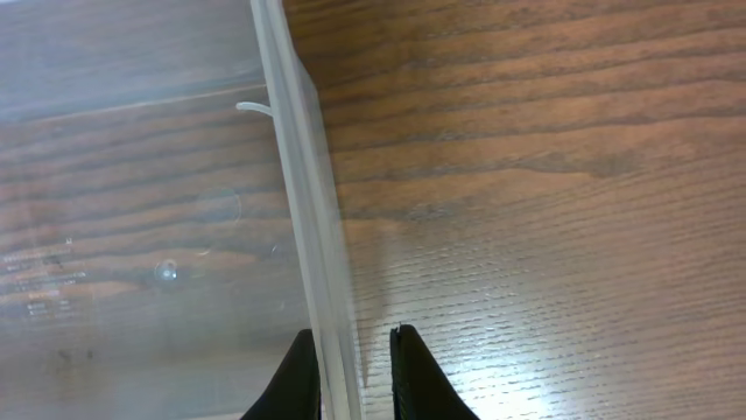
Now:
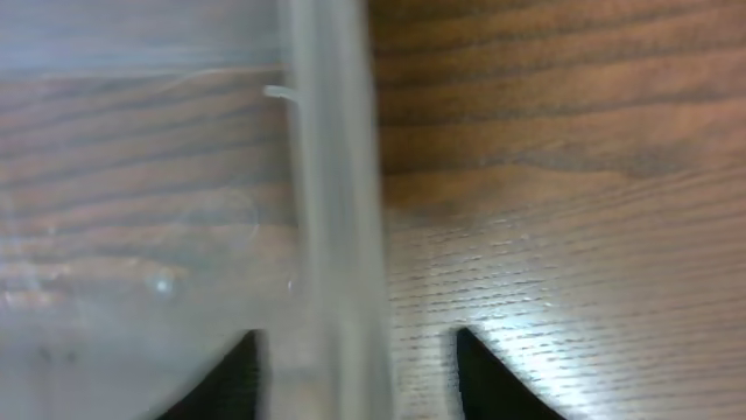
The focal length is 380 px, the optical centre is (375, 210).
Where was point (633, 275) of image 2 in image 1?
[602, 249]
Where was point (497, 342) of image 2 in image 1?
[505, 306]
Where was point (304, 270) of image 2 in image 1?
[354, 253]
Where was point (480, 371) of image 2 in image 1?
on the gripper
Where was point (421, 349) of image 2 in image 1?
[446, 315]
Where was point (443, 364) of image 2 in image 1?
[464, 326]
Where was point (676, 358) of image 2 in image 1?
[636, 311]
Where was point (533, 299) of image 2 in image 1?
[531, 270]
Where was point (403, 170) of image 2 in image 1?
[433, 173]
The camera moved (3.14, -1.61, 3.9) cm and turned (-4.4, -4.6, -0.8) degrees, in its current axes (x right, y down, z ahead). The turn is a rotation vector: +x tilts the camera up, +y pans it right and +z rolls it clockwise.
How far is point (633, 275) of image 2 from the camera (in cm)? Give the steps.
Same point in image 1: (602, 249)
Lens distortion: small
Without the rotation = (602, 249) rotated by (4.4, 4.6, 0.8) degrees = (644, 224)
Parallax in y = 224 − 275 = -51 px
Pixels from centre = 224 − 210 = 14 px
Depth = (focal length × move down − pixels from centre × move ahead) / parallax = (380 × (-1.61) − 14 × 3.9) / (-51) = (-611.8 − 54.6) / (-51) = -666.4 / (-51) = 13.1 cm
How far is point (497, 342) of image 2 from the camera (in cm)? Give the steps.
Same point in image 1: (505, 306)
Lens distortion: small
Without the rotation = (505, 306) rotated by (4.4, 4.6, 0.8) degrees = (536, 280)
Parallax in y = 280 − 342 = -62 px
Pixels from centre = 280 − 210 = 70 px
Depth = (focal length × move down − pixels from centre × move ahead) / parallax = (380 × (-1.61) − 70 × 3.9) / (-62) = (-611.8 − 273) / (-62) = -884.8 / (-62) = 14.3 cm
